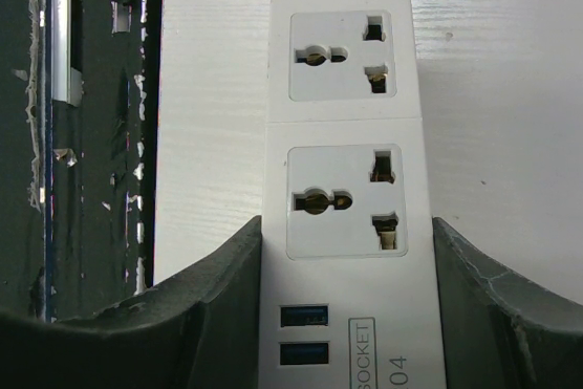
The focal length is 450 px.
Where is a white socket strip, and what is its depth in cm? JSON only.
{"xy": [351, 368], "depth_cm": 11.5}
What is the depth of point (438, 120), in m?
0.21
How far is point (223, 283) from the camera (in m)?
0.09
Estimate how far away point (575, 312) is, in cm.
7.2
